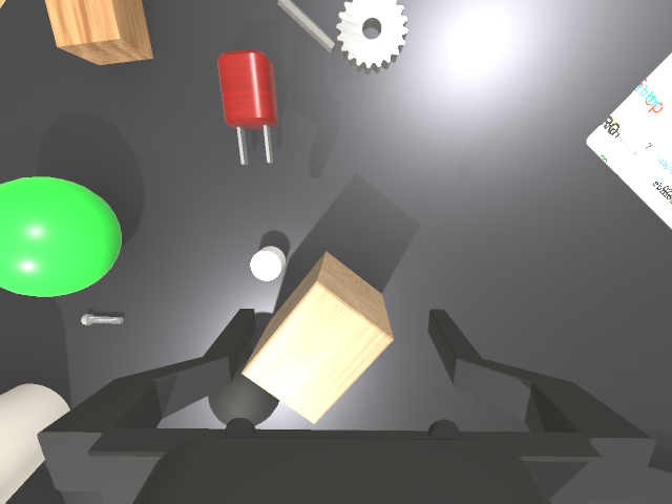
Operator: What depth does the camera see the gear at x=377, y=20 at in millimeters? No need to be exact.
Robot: 148 mm.
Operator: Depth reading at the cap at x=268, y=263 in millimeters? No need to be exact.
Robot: 173 mm.
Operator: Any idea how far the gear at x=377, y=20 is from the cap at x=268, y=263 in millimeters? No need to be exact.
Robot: 125 mm.
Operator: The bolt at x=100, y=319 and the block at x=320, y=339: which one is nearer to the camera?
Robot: The block.
